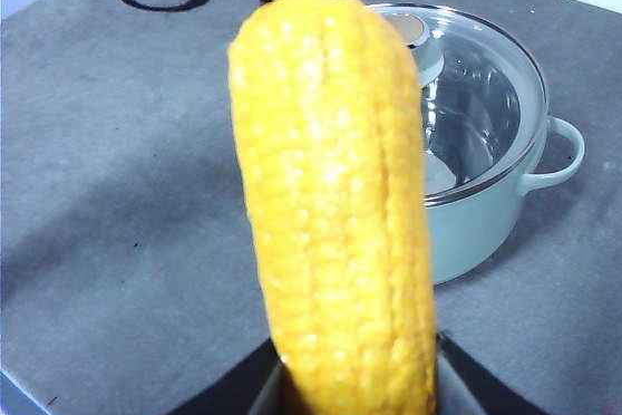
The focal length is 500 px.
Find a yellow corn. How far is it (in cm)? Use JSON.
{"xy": [340, 234], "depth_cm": 9.7}
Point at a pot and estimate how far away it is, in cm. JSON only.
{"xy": [496, 206], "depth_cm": 38.0}
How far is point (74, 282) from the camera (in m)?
0.48
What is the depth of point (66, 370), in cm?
42.8
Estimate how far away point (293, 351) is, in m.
0.10
